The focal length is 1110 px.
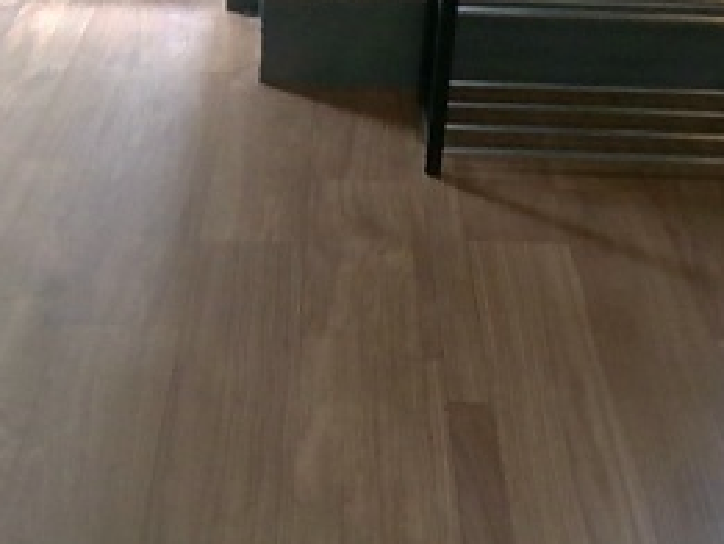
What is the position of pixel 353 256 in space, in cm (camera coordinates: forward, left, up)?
(104.9, 0.9, 1.5)

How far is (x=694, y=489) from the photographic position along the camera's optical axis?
2.592 ft

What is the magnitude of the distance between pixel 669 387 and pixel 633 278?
0.527 ft

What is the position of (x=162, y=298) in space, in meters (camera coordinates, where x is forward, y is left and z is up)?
(0.979, 0.179, -0.023)

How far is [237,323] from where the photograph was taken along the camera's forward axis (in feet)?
3.104

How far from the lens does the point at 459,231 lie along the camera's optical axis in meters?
1.094

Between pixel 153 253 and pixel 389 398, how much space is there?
0.308 m

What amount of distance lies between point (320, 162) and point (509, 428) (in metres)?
0.479

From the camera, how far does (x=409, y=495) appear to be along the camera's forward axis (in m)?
0.775

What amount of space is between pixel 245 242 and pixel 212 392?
0.239 metres

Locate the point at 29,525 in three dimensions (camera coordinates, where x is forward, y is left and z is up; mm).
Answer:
(741, 227, -173)

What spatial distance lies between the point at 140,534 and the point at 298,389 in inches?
7.26

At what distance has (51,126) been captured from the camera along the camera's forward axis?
1299 millimetres

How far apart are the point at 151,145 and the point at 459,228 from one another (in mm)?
387

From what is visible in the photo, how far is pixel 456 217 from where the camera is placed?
3.665 feet

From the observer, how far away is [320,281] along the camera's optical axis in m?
1.008

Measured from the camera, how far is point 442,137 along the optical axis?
1.193 meters

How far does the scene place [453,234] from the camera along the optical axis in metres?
1.089
